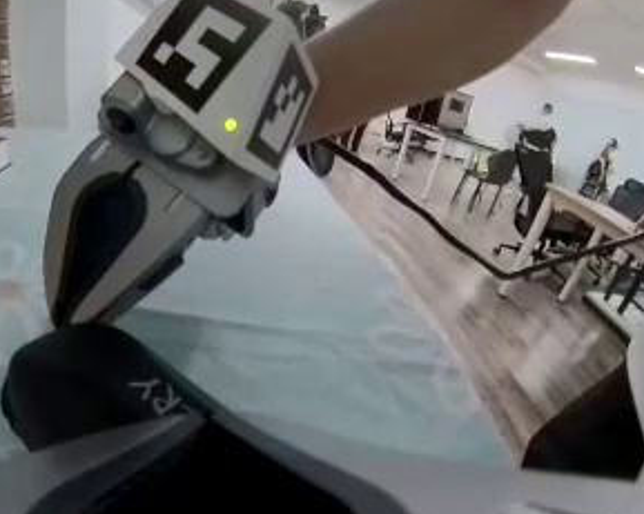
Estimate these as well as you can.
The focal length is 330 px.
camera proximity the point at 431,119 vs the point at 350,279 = point at 350,279
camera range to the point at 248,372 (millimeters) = 215
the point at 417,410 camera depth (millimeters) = 234
